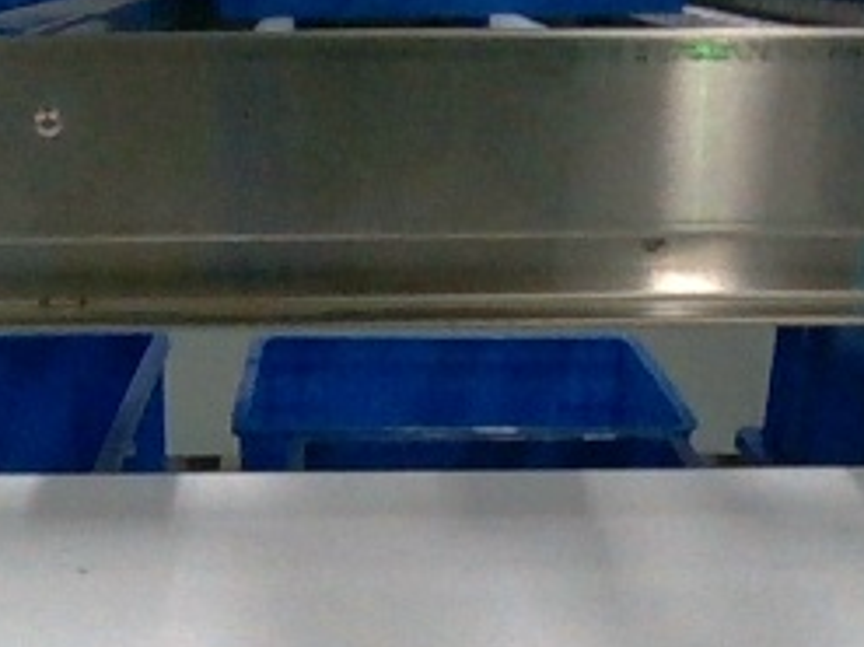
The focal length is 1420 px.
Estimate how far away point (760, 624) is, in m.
0.479
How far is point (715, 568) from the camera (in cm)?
50.9
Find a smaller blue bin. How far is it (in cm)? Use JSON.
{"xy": [554, 403], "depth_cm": 146.8}
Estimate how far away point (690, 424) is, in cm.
121.0
